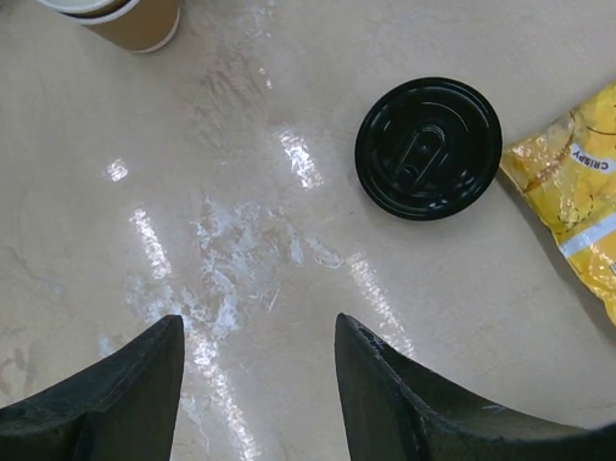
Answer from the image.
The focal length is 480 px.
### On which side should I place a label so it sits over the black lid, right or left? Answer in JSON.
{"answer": "right"}

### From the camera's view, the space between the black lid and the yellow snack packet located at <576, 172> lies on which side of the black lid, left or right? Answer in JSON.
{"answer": "right"}

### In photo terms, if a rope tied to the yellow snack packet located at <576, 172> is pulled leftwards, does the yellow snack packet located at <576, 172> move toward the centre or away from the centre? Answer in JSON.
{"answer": "toward the centre"}

